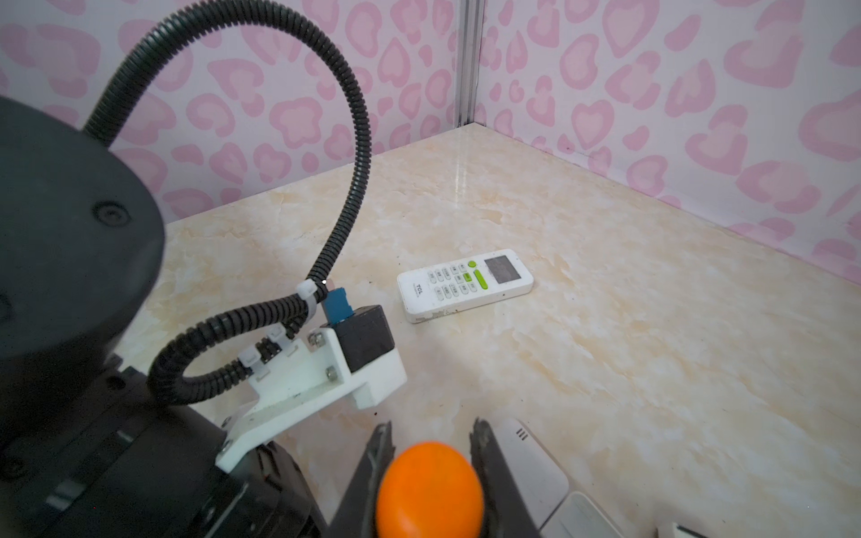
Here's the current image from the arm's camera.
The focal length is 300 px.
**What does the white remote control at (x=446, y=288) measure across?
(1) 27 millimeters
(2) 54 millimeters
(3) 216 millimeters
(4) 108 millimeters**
(2) 54 millimeters

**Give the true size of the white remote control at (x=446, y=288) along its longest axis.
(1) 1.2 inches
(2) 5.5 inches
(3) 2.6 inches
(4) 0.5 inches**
(2) 5.5 inches

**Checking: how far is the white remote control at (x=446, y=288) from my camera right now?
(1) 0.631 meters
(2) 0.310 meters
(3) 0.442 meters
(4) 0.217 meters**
(2) 0.310 meters

